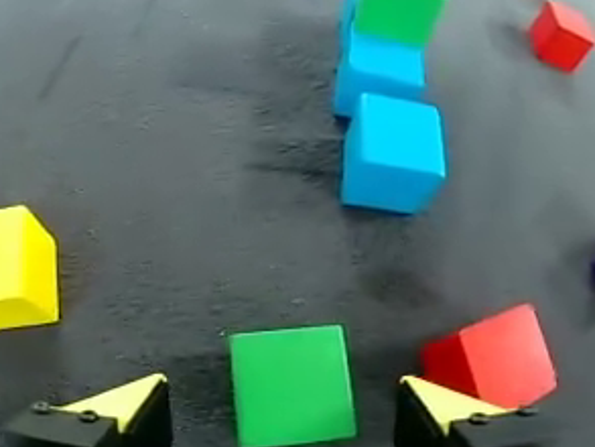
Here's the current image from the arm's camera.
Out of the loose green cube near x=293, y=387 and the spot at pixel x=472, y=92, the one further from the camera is the spot at pixel x=472, y=92.
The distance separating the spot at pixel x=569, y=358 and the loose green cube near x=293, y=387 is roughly 12.5 centimetres.
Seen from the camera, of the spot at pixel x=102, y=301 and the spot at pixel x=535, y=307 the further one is the spot at pixel x=535, y=307.
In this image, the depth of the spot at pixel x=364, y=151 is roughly 13.6 centimetres.
